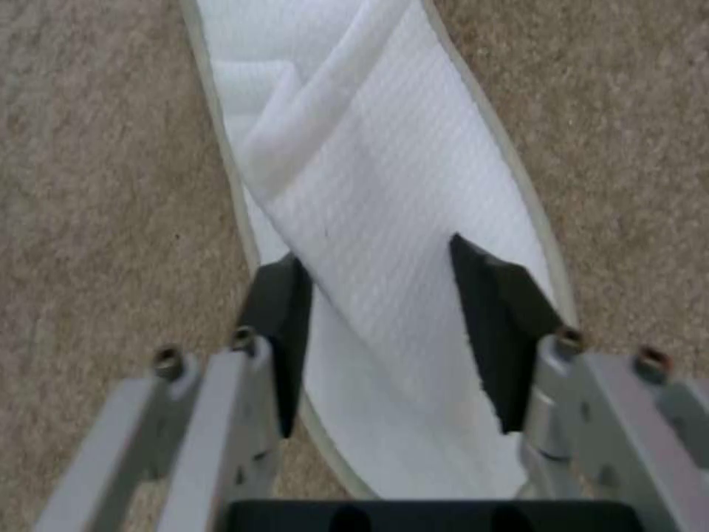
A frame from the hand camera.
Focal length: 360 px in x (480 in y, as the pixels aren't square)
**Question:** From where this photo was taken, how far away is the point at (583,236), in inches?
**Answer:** approx. 5.4 inches

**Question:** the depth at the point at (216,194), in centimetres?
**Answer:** approx. 15.1 centimetres

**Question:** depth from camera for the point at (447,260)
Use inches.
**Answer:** approx. 5.1 inches

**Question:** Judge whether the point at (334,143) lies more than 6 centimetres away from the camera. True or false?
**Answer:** true

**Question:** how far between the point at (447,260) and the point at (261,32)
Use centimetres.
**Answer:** approx. 10.1 centimetres

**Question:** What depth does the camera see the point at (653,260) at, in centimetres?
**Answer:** approx. 13.5 centimetres

